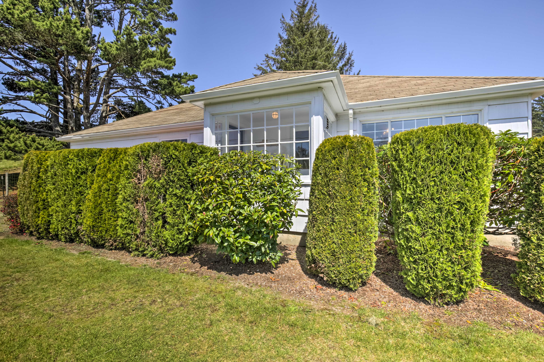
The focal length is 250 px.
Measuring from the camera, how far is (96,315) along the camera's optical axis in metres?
2.69

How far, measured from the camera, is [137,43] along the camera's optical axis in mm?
15102

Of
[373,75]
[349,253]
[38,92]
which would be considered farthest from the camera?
[38,92]

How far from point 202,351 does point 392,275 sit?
2.74 m

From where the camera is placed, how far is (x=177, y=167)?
4340 mm

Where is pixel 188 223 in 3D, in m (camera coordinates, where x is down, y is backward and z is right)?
(0.68, -4.00, -1.34)

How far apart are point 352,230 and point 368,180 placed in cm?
65

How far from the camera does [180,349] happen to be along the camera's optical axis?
214cm

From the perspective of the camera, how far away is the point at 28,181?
6.11 metres

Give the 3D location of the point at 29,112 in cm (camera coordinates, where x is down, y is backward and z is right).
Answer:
(-506, -1847, -1785)

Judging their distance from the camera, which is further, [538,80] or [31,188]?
[31,188]

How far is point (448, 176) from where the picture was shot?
2742 mm

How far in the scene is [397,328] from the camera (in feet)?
8.05

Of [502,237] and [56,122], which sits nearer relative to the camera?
[502,237]

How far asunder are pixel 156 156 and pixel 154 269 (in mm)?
1896

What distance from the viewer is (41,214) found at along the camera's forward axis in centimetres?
587

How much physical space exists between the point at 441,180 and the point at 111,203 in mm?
5361

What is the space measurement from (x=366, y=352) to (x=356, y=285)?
1.06 m

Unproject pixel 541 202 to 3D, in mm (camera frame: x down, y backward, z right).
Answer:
(232, -2660, 2852)

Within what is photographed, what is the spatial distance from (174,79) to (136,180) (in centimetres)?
1582

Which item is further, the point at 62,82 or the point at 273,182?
the point at 62,82

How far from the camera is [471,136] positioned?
2686mm

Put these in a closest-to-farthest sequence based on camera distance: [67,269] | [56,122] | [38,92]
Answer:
[67,269], [38,92], [56,122]
